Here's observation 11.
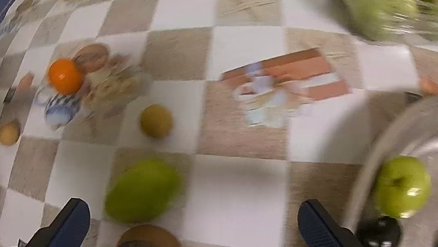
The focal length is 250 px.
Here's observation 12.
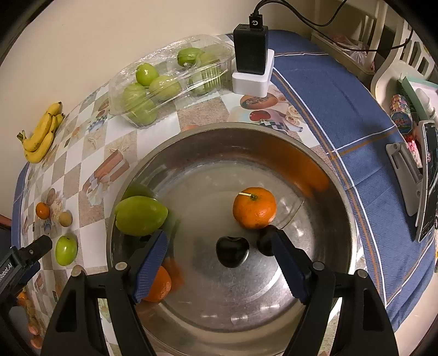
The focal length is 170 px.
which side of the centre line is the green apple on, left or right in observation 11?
Right.

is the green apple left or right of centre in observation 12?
Left.

